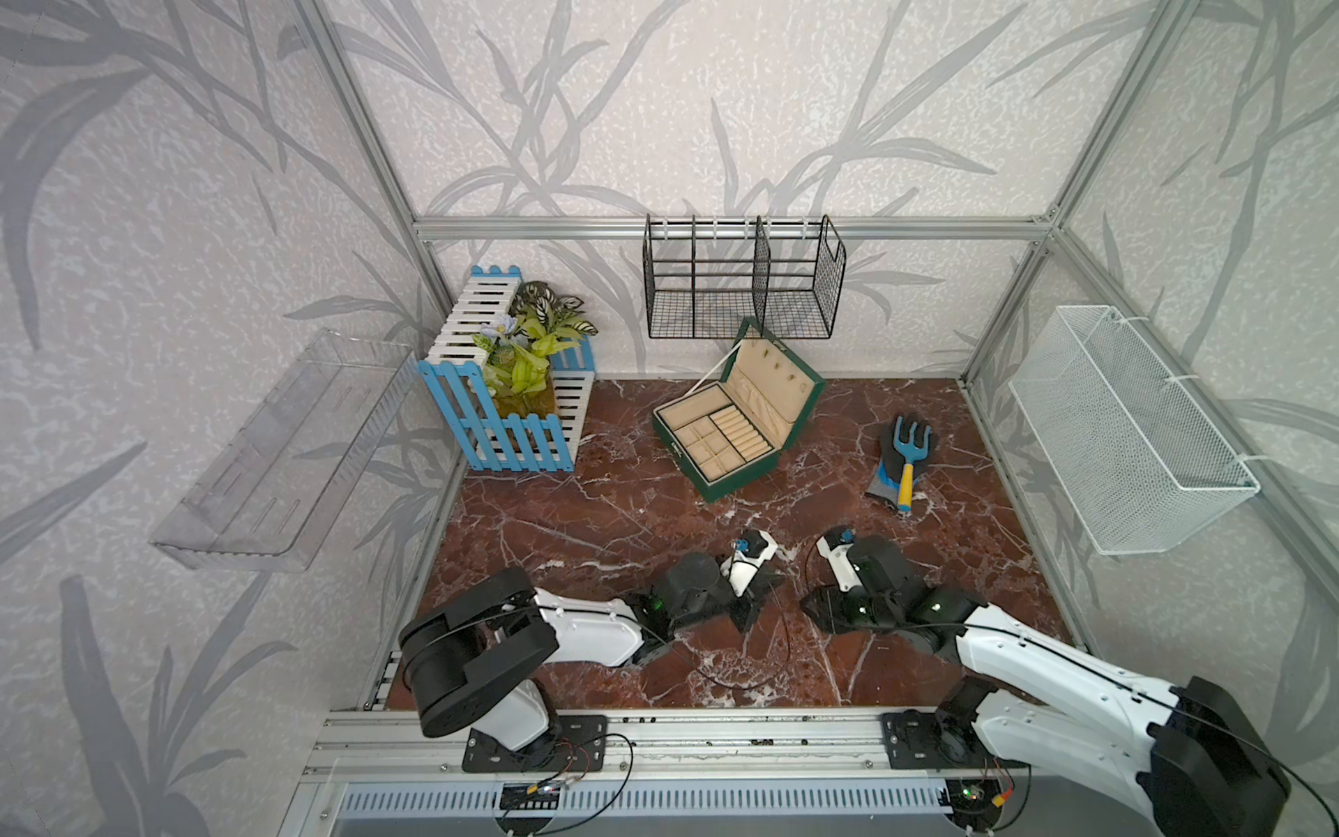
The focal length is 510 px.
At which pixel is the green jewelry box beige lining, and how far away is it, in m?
(722, 434), 1.052 m
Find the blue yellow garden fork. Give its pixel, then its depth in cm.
(911, 450), 107.3 cm
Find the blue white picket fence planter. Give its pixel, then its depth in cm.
(454, 370), 86.4 cm
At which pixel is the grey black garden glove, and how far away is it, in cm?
(883, 489), 103.0 cm
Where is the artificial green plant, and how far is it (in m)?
(517, 349), 0.899 m
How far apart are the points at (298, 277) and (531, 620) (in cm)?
60.8
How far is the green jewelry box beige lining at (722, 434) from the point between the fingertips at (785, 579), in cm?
34.7
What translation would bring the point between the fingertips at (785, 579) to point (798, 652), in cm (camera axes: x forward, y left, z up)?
4.0, -2.8, -13.2
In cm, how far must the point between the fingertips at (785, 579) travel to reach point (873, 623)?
14.7
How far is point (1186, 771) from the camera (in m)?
0.397
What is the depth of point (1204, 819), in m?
0.403
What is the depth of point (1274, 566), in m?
0.615
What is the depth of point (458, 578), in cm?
91.9
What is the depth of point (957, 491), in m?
1.036
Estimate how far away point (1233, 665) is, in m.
0.661
